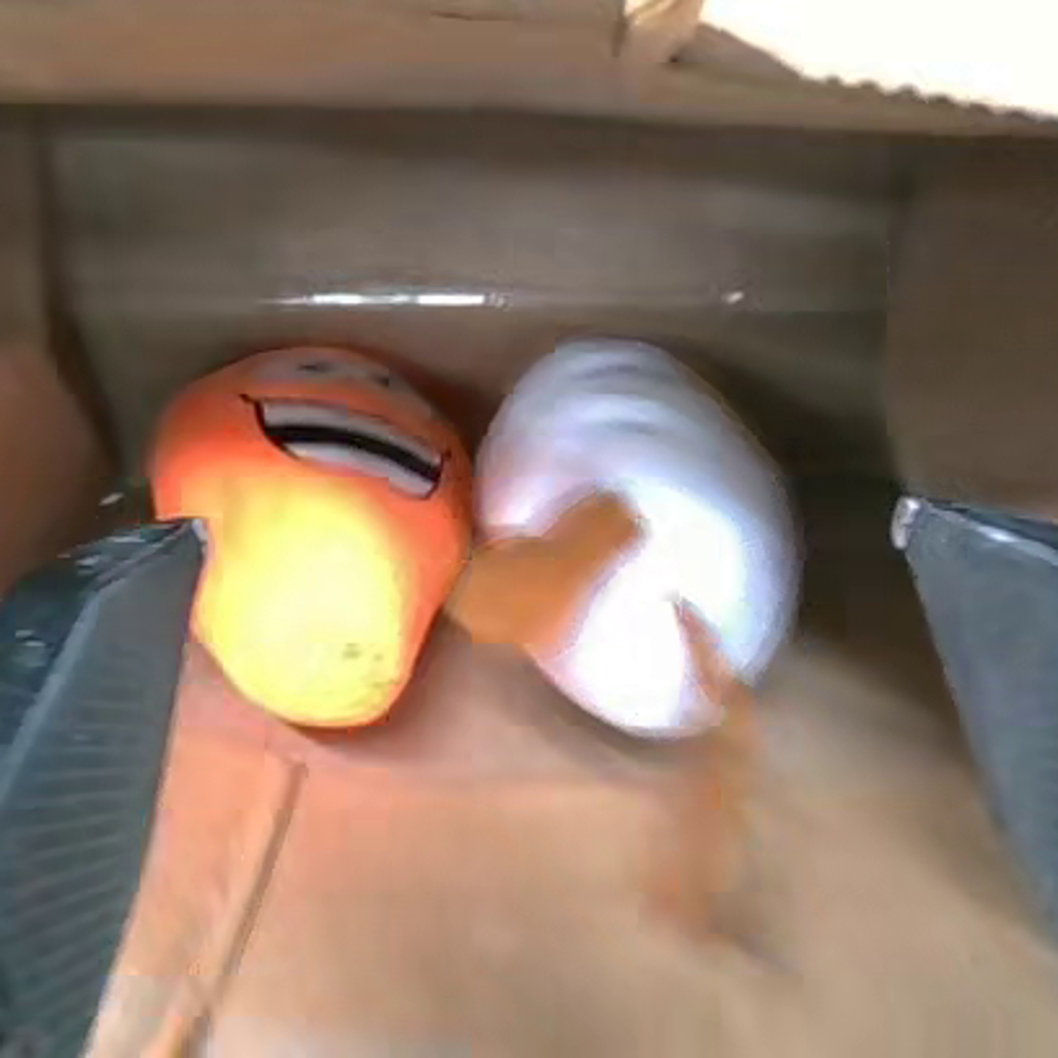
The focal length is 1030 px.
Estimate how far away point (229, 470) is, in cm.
19.2
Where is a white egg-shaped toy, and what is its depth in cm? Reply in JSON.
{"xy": [608, 416], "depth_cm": 19.8}
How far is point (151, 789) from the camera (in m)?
0.088
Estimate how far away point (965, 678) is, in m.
0.095
